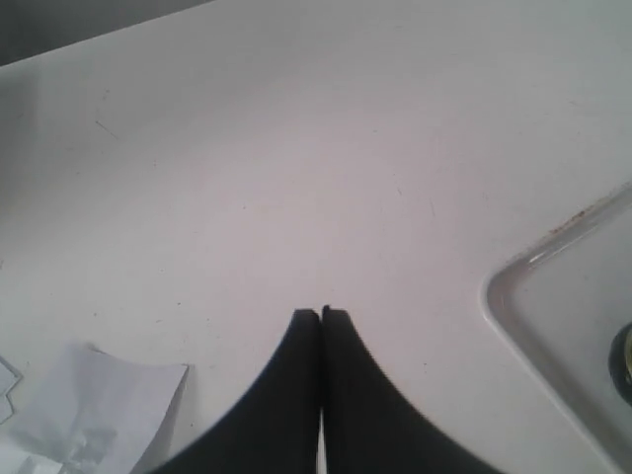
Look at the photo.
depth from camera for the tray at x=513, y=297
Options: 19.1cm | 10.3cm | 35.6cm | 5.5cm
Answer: 35.6cm
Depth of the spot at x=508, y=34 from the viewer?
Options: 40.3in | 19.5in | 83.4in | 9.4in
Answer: 19.5in
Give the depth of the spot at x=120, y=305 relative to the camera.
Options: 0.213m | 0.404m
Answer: 0.404m
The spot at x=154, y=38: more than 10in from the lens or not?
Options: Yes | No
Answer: Yes
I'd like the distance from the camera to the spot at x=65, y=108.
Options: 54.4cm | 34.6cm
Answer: 54.4cm
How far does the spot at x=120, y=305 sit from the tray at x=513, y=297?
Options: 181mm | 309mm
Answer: 309mm
